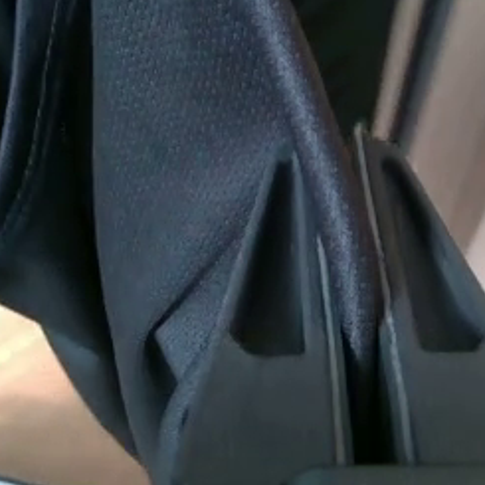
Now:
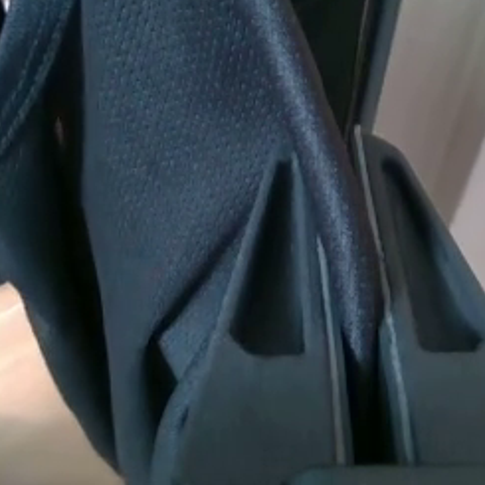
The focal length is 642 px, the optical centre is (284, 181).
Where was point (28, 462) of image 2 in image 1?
[50, 443]
